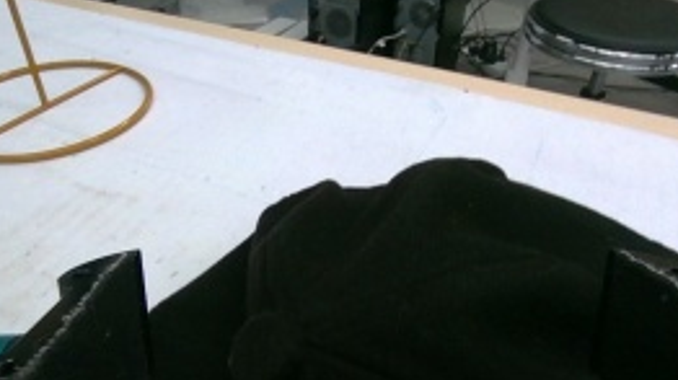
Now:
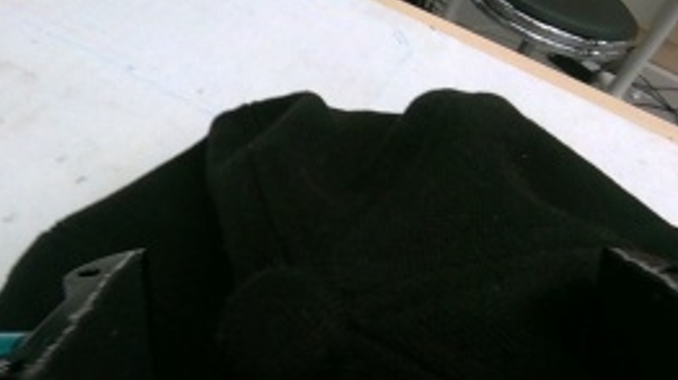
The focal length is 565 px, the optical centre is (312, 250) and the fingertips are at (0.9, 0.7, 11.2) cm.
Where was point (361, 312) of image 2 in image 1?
[314, 335]
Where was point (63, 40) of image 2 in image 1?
[155, 166]
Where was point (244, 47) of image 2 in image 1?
[298, 143]
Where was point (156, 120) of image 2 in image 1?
[229, 217]
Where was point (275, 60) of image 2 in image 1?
[324, 149]
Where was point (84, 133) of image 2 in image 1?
[175, 237]
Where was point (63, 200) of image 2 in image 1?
[162, 292]
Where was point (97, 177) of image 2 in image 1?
[185, 270]
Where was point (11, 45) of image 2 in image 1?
[119, 178]
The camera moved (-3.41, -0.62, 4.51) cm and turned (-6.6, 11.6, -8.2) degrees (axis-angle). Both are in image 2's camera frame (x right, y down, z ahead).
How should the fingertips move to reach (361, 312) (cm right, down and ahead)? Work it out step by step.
In image 1: (314, 335)
Lens distortion: small
With the camera's turn undone = (314, 335) rotated by (6.6, -11.6, 8.2) degrees = (191, 262)
Shift in x = 191 − 361 = -170 px
Pixels from centre = 191 − 312 = -121 px
Depth = (focal length × move right − pixels from centre × move ahead) ÷ shift = (565 × (-3.41) − (-121) × 4.51) ÷ (-170) = (-1926.65 − (-545.71)) ÷ (-170) = -1380.94 ÷ (-170) = 8.1 cm
Right of the camera = (x − centre x) × depth ÷ focal length = (361 − 312) × 8.1 ÷ 565 = 0.7 cm
Down from the camera = (y − centre y) × depth ÷ focal length = (312 − 250) × 8.1 ÷ 565 = 0.9 cm
From the fingertips = (right, down, depth) − fingertips = (0.7, 0.9, 8.1) − (0.9, 0.7, 11.2) = (-0.2, 0.2, -3.1) cm
Between the fingers? maybe
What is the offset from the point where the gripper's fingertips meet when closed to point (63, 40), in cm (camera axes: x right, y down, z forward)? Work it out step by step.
In image 1: (155, 166)
Lens distortion: small, but there's too little parallax to triangulate reliably
Depth ≈ 29.3 cm
Right of the camera = (x − centre x) × depth ÷ focal length = (63 − 312) × 29.3 ÷ 565 = -12.9 cm
Down from the camera = (y − centre y) × depth ÷ focal length = (40 − 250) × 29.3 ÷ 565 = -10.9 cm
From the fingertips = (right, down, depth) − fingertips = (-12.9, -10.9, 29.3) − (0.9, 0.7, 11.2) = (-13.8, -11.6, 18.1) cm
Between the fingers? no
